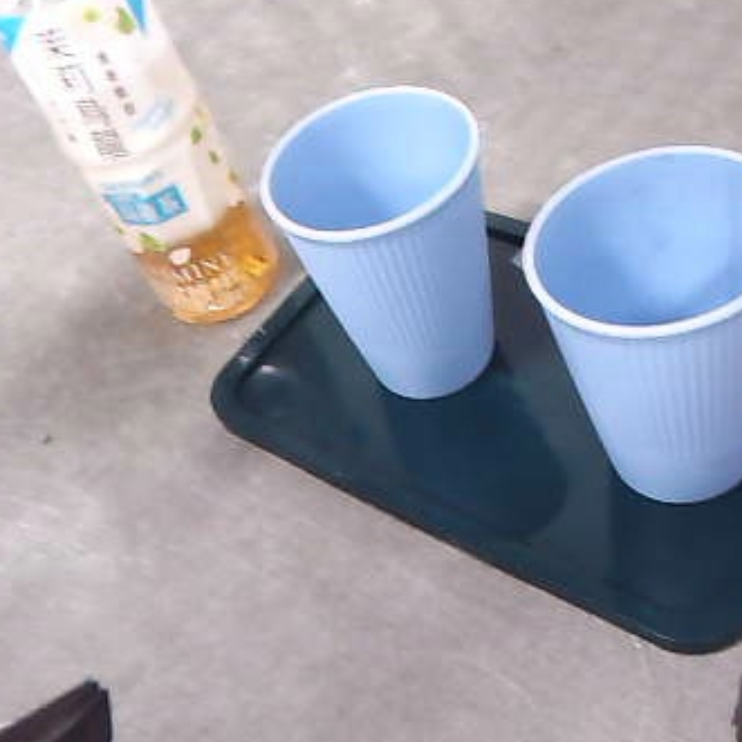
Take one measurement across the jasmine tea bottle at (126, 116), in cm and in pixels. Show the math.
Physical span ≈ 6.4 cm
Endpoints: (65, 153), (193, 78)
Apparent span = √((193 - 65)² + (153 - 78)²) = 148 px
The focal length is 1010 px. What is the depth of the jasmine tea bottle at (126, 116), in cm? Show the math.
Distance from the camera = focal length × physical span / apparent span = 1010 × 6.4 / 148 = 43.7 cm
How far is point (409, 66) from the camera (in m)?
0.59
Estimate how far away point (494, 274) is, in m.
0.47
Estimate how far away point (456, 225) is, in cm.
36.7
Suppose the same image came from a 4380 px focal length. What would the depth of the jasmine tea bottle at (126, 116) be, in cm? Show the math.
Distance from the camera = focal length × physical span / apparent span = 4380 × 6.4 / 148 = 189.4 cm
